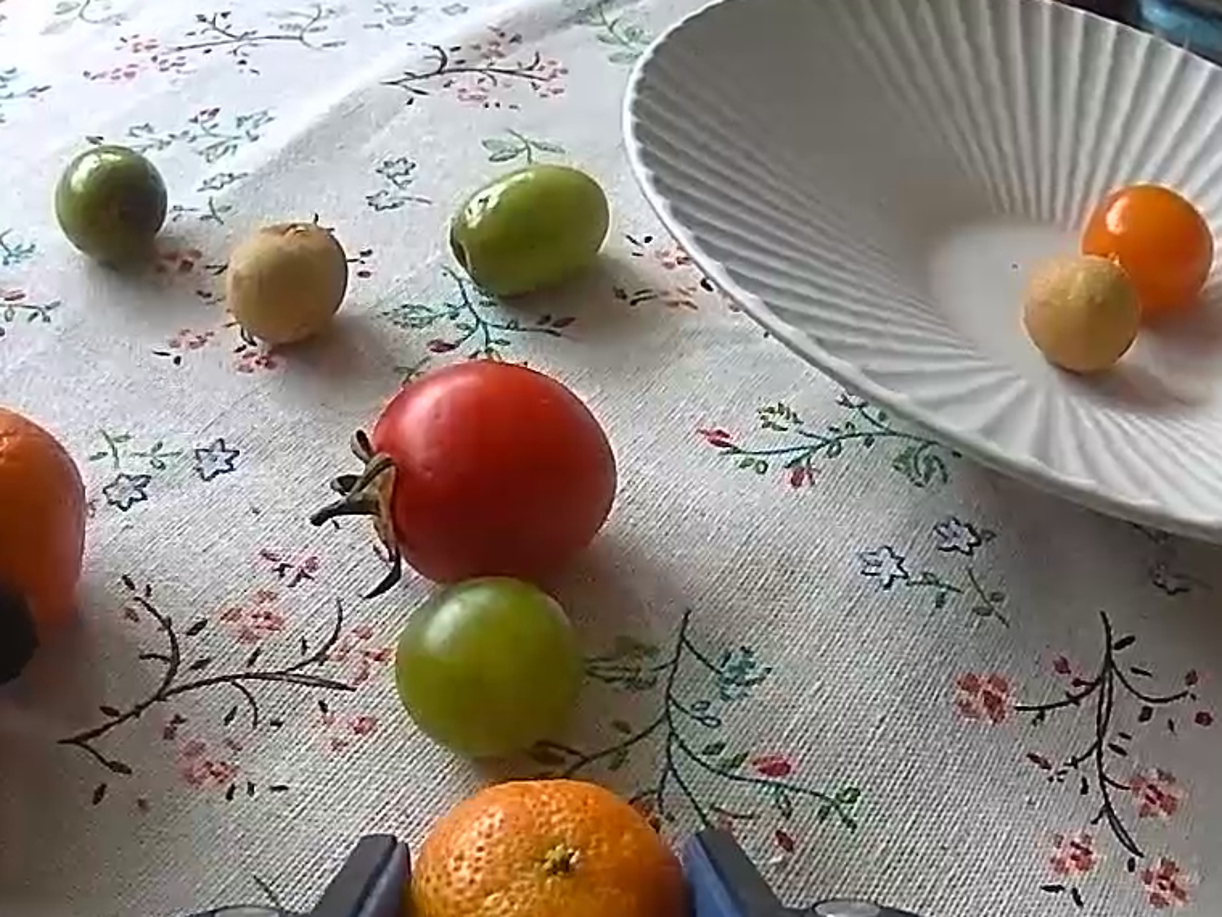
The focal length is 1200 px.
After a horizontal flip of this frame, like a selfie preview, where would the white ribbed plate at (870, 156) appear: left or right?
Left.

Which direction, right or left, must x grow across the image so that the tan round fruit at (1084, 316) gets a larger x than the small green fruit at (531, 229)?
Right.

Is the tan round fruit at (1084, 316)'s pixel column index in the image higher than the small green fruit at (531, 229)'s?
Yes.

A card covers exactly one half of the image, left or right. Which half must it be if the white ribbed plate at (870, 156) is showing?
Left.

